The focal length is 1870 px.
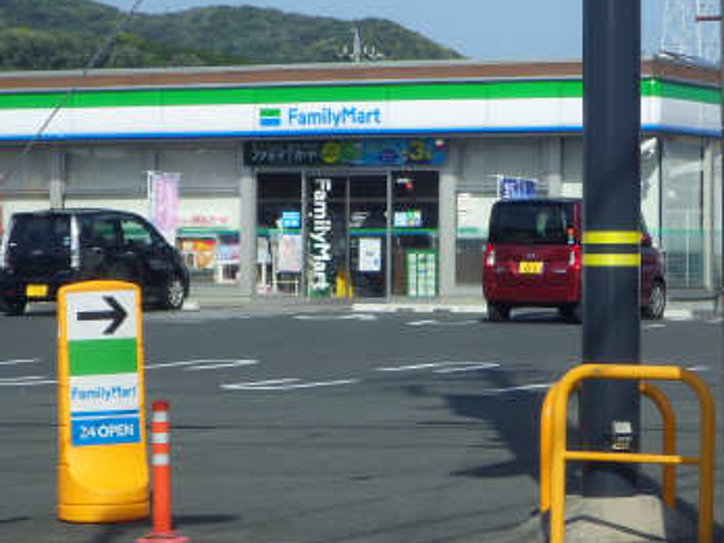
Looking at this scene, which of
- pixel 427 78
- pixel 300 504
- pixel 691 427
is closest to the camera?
pixel 300 504

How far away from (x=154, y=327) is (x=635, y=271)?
2126 cm

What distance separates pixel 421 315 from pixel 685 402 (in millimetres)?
18265

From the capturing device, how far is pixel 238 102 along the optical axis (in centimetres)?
4567

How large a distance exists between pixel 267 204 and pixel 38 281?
490 inches

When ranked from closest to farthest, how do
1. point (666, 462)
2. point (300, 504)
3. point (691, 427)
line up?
point (666, 462), point (300, 504), point (691, 427)

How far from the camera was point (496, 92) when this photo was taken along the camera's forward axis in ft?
142

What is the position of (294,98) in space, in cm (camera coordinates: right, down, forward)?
(-163, -417, 4520)

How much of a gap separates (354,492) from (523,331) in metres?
16.8

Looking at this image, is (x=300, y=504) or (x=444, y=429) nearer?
(x=300, y=504)

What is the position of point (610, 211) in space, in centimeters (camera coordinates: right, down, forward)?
(144, -35, 1077)

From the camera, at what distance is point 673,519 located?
427 inches

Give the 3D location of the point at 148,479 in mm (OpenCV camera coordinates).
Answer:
(-1457, 1423, 12802)

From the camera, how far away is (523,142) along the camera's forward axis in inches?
1735

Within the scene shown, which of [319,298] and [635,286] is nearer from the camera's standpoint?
[635,286]

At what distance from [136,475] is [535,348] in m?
13.8

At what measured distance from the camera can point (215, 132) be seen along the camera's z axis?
45.8 meters

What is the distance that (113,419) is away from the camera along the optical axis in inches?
469

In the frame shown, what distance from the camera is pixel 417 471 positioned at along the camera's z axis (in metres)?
13.5

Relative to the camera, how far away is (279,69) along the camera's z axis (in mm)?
45714

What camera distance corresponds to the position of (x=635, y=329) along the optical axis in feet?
35.5

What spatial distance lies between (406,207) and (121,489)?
3291 cm
